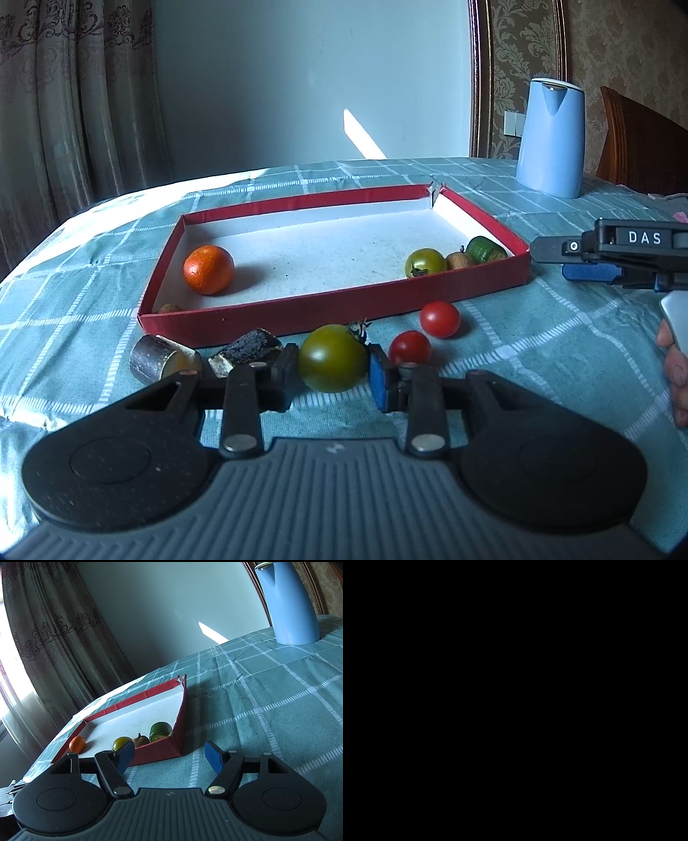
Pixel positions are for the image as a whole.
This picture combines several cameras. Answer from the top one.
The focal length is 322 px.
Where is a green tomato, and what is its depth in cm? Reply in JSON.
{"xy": [333, 364], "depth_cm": 12.9}
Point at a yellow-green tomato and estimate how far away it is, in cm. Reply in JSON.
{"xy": [426, 263], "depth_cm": 23.8}
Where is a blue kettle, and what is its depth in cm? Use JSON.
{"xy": [550, 138], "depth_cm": 46.4}
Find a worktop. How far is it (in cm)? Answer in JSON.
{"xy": [559, 344], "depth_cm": 18.3}
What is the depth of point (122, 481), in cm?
4.0
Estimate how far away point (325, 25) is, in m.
0.906
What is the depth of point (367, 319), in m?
0.222
